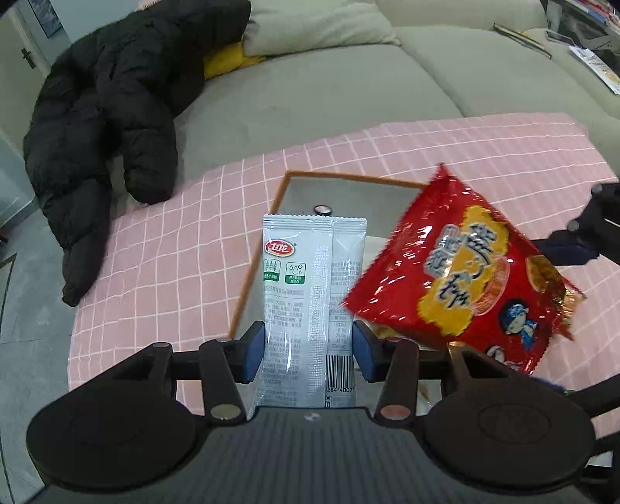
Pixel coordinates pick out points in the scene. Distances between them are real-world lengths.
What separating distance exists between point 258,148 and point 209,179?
0.104 m

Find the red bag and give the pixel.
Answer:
(465,279)

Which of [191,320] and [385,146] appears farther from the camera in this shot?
[385,146]

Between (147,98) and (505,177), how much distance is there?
65.2 centimetres

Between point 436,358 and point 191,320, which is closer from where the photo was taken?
point 436,358

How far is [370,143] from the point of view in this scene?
0.457 m

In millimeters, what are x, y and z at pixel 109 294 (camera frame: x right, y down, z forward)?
(-333, 56, 385)

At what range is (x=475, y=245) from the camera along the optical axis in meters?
0.146

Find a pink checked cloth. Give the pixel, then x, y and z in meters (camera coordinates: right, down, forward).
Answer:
(162,271), at (-0.223, 0.017, 0.388)

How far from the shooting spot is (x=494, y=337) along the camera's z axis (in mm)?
141

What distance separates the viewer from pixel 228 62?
61.7 cm

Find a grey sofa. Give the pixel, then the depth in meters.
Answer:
[310, 89], 0.549 meters

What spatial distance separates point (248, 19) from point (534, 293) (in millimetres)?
776

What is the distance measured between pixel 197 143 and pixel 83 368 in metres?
0.477

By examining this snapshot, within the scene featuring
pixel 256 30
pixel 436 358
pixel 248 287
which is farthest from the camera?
pixel 256 30

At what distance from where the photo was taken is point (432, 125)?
0.470 m

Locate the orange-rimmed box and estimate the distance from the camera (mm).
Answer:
(278, 201), 285 mm

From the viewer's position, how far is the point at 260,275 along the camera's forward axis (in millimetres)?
263

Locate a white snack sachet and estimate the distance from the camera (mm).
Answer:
[310,287], 157 mm

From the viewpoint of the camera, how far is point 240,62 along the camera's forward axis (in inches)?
24.65

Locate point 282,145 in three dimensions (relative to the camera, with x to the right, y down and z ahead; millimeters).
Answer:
(-54, -207, 487)

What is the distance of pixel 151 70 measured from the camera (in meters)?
0.400

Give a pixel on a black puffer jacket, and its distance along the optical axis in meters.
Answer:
(112, 100), 0.396 meters
